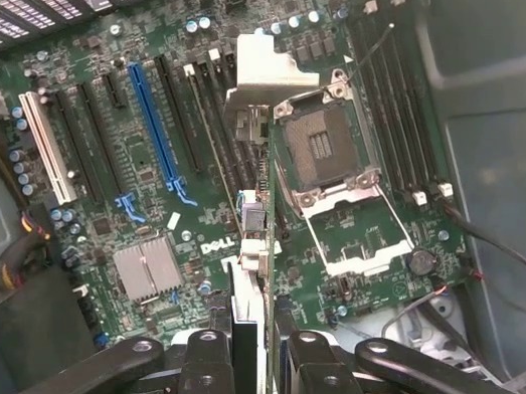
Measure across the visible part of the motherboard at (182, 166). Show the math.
Actual size ≈ 31.7 cm
Opposite edges: (34, 202), (430, 108)
Size in the image = sqrt((430 - 34)^2 + (202 - 108)^2) = 407 px
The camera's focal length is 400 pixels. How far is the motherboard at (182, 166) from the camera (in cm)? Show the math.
Depth = focal length * actual size / size in the image = 400 * 31.7 / 407 = 31.2 cm
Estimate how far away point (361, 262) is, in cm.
26.8
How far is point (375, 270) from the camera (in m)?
0.264
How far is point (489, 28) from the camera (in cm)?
22.7
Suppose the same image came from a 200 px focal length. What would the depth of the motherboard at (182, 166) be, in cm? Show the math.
Depth = focal length * actual size / size in the image = 200 * 31.7 / 407 = 15.6 cm
